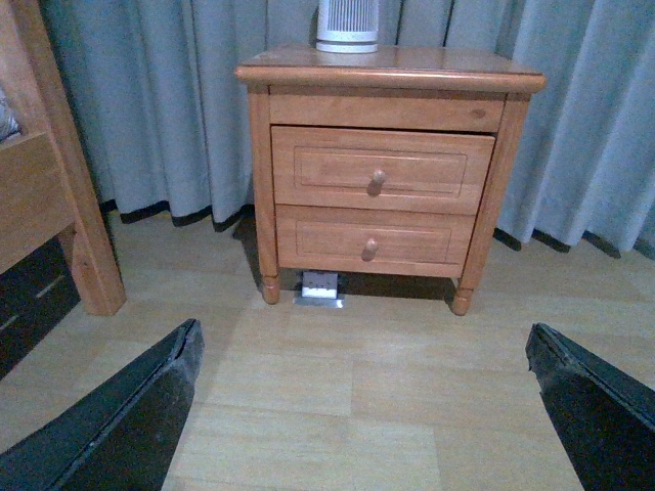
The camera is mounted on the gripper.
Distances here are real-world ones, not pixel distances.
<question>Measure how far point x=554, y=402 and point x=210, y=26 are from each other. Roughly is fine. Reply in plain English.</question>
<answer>95cm</answer>
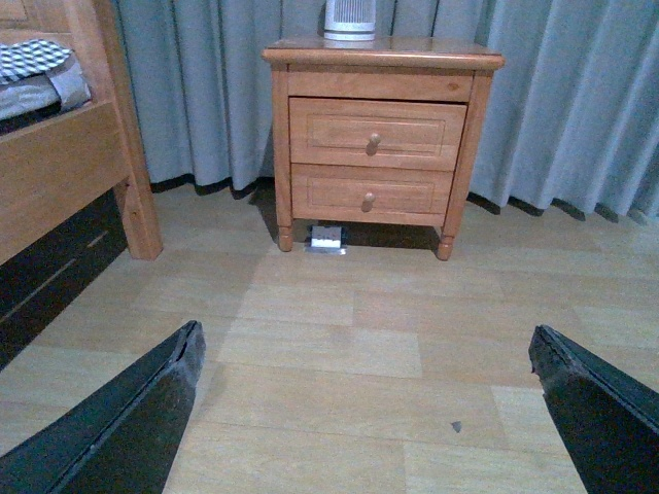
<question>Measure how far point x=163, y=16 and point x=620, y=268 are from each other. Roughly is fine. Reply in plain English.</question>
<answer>137cm</answer>
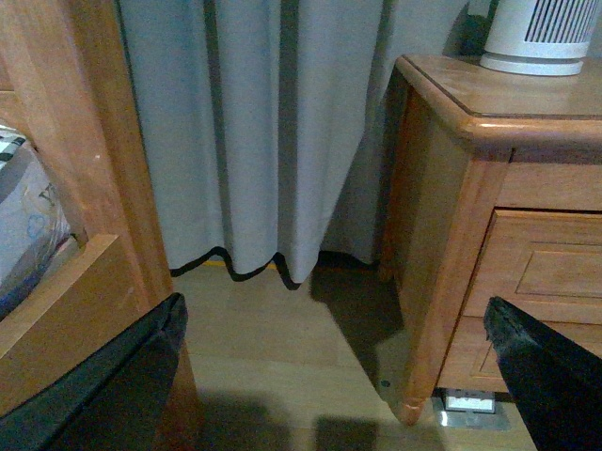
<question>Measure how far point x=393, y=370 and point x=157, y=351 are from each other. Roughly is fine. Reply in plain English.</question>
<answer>69cm</answer>
